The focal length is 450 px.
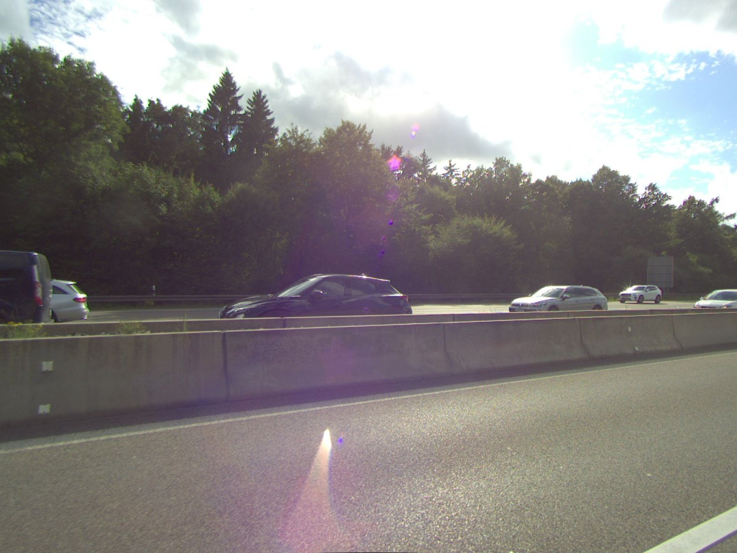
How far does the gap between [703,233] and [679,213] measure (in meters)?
5.06

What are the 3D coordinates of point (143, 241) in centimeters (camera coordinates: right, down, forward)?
(-1468, -222, 2980)

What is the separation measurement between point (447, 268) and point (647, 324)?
33076 mm

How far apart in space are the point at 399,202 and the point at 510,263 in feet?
57.1

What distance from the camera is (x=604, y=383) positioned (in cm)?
663

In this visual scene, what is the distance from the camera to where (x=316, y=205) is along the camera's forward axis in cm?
3450

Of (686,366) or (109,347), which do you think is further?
(686,366)

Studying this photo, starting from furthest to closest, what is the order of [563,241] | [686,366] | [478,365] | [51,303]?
[563,241] → [51,303] → [686,366] → [478,365]

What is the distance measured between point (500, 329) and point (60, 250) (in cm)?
3024

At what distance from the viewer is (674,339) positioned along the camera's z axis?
1079cm

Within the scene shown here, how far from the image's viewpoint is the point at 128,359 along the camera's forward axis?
5.11m

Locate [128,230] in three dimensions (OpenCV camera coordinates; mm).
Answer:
(-15246, -2825, 29028)

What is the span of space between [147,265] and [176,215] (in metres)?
3.83

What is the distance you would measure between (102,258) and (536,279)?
56001 mm

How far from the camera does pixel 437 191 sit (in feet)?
187

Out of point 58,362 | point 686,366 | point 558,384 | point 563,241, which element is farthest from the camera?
point 563,241

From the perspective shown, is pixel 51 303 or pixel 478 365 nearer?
pixel 478 365

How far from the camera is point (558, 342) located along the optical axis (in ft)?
28.9

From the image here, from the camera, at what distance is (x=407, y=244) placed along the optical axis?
133ft

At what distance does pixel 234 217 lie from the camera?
3292cm

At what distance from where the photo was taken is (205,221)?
3222cm

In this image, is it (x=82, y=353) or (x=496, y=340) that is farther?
(x=496, y=340)

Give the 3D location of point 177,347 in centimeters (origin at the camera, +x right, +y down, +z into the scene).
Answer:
(-229, 82, 544)
